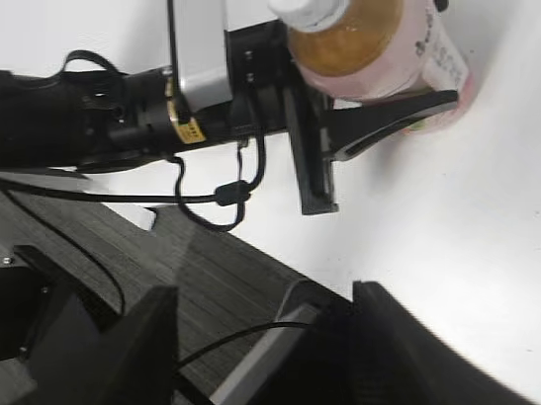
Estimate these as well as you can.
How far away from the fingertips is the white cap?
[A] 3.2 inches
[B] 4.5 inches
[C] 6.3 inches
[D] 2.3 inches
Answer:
[B]
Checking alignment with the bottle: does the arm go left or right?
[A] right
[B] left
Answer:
[A]
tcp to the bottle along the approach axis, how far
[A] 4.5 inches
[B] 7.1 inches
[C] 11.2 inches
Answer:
[A]
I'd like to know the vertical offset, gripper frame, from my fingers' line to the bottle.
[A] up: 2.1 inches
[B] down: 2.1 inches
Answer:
[A]
